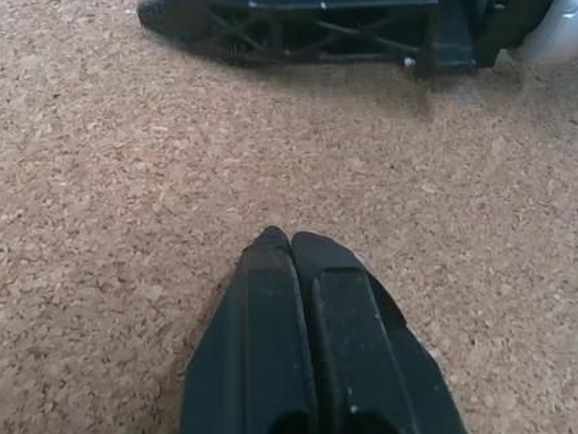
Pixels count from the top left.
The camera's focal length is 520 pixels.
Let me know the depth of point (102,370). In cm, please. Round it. 8 cm
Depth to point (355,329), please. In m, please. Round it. 0.07 m
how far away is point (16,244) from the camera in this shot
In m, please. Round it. 0.09 m
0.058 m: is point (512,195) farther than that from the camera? Yes
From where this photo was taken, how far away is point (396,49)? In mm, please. 132 mm
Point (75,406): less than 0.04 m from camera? No
